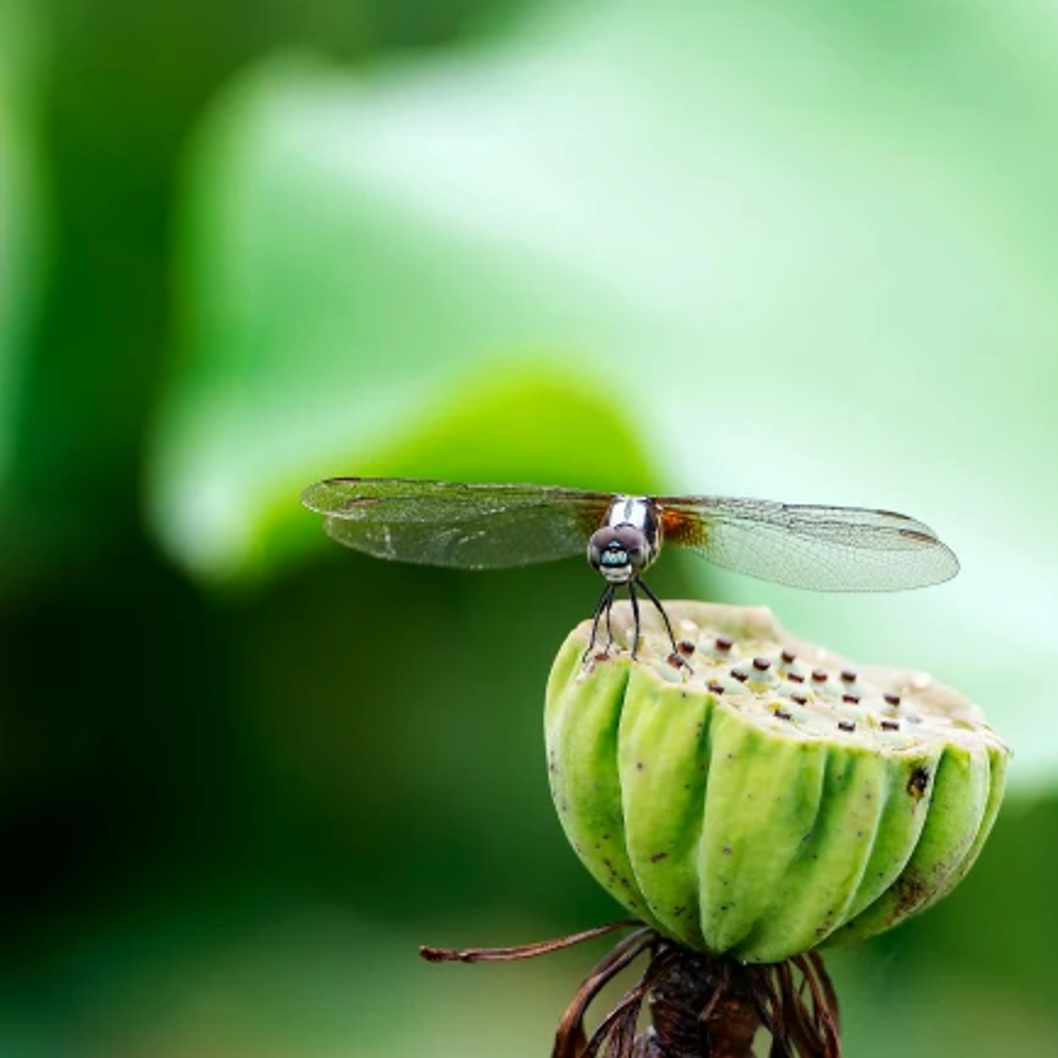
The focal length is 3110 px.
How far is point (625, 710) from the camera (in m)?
0.339
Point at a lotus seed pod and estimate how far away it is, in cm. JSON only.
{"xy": [766, 781], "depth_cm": 33.5}
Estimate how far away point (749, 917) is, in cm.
33.6
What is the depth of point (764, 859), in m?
0.333
